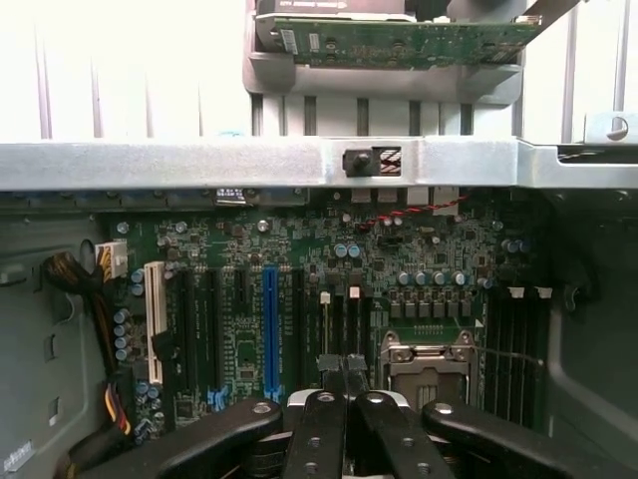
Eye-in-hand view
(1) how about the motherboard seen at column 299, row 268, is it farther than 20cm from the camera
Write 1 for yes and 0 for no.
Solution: 1
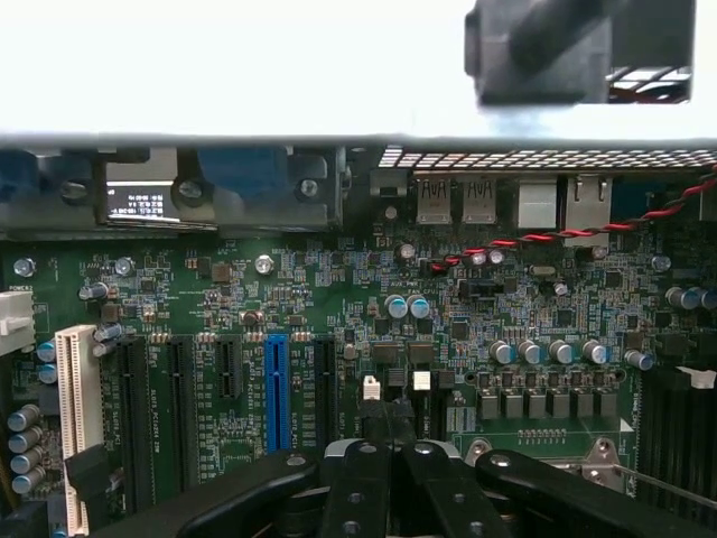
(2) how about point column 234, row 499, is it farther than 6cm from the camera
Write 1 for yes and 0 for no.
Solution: 1
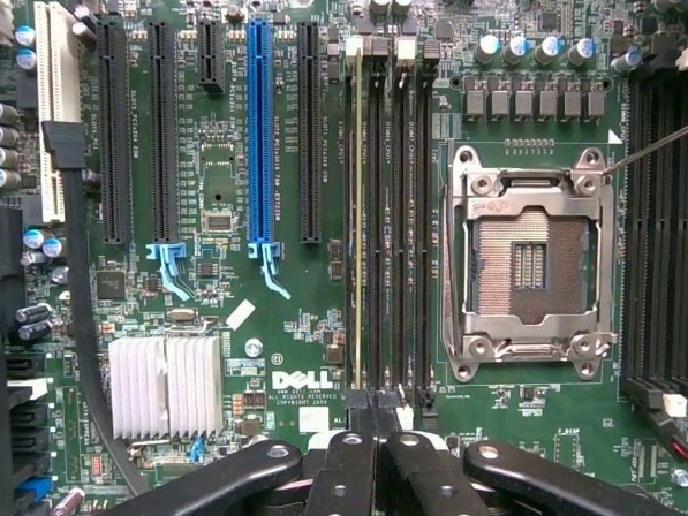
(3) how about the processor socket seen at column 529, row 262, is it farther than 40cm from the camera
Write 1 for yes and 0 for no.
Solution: 0
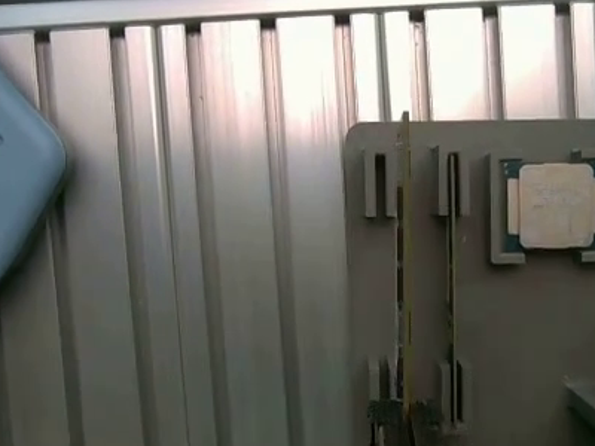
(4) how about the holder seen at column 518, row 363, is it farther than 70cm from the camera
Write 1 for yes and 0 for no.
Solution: 0
